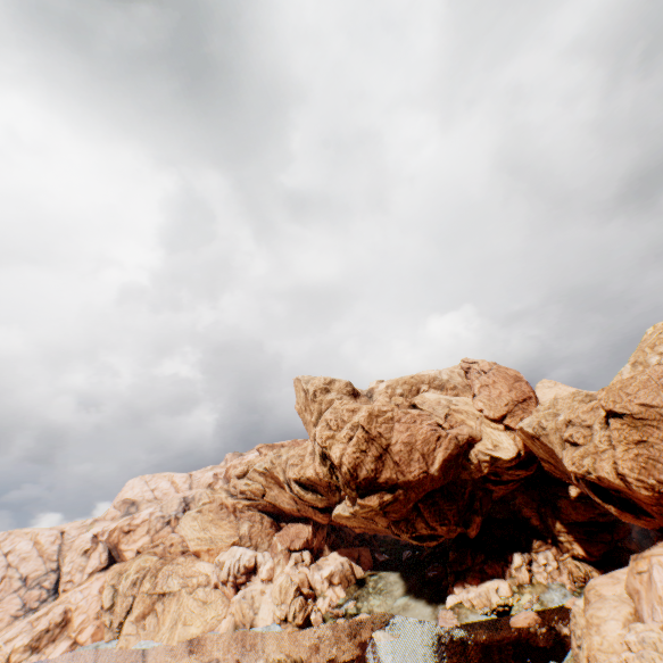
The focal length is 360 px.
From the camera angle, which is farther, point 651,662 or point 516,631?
point 516,631

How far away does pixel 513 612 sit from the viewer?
5319 centimetres

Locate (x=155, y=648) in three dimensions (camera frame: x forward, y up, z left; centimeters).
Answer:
(6890, -6088, 3332)

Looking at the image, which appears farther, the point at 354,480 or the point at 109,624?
the point at 109,624

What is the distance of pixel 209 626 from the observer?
73.8 meters

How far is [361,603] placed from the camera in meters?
68.6

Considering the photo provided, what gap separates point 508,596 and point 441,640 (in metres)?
15.3

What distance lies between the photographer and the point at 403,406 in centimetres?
6659

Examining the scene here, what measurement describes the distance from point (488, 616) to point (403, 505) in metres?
20.5

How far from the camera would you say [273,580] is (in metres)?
75.2

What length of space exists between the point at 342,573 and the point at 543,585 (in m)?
37.6

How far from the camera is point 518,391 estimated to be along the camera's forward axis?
6426 centimetres

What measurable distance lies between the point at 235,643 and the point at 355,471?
40.7 meters

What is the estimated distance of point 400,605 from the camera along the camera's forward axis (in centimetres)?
6446

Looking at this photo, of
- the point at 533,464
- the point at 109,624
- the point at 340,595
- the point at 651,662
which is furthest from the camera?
the point at 109,624

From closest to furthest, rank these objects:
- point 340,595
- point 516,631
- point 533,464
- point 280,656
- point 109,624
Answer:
1. point 516,631
2. point 280,656
3. point 533,464
4. point 340,595
5. point 109,624

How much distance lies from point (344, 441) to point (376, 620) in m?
33.4

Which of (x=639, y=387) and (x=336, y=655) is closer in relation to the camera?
(x=639, y=387)

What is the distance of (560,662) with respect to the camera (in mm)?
37524

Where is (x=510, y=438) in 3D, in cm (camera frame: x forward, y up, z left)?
(5946, -1838, -3004)

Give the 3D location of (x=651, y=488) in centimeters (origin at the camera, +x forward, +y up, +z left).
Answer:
(3100, -1419, -2847)

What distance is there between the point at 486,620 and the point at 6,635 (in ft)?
330

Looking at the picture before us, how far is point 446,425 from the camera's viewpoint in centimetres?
5873
